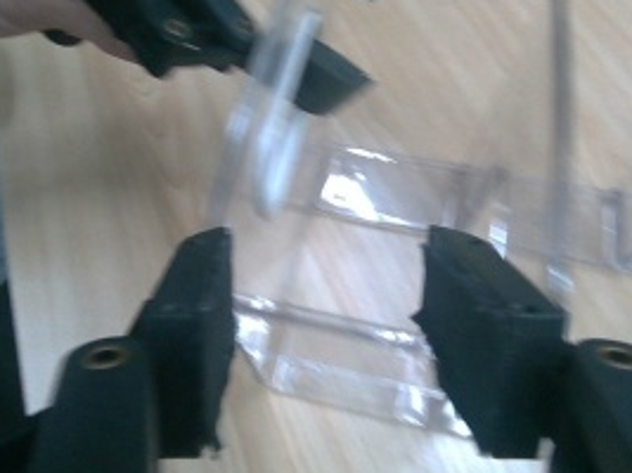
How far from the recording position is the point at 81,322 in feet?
0.819

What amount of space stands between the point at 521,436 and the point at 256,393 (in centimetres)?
17.2

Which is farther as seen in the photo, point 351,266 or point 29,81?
point 29,81

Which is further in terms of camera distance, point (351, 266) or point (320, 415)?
point (351, 266)

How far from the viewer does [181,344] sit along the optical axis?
6.9 centimetres

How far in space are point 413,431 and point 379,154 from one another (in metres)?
0.150

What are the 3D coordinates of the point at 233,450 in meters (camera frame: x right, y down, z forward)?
(-0.037, 0.094, 0.224)

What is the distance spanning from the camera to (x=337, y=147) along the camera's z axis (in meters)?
0.301

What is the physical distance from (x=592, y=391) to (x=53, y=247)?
0.884 ft

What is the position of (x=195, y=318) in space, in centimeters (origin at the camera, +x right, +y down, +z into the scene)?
(-1.6, 1.1, 6.9)

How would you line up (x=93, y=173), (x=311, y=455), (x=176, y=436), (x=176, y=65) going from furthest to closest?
(x=93, y=173) > (x=311, y=455) > (x=176, y=65) > (x=176, y=436)

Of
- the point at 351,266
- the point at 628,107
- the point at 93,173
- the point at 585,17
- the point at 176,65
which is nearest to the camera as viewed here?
the point at 176,65

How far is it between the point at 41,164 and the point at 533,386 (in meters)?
0.300

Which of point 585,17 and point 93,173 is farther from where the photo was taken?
point 585,17

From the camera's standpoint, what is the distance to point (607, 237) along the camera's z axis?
0.898 ft

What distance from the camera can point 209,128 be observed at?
307mm

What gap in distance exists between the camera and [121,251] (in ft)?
0.880

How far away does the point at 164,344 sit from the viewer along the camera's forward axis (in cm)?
6.8

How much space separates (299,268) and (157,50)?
141 mm

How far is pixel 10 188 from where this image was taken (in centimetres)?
28.7

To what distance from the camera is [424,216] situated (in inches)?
10.99

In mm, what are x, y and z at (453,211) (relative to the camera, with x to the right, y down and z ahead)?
(73, -13, 281)

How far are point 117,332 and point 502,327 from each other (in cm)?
21.6
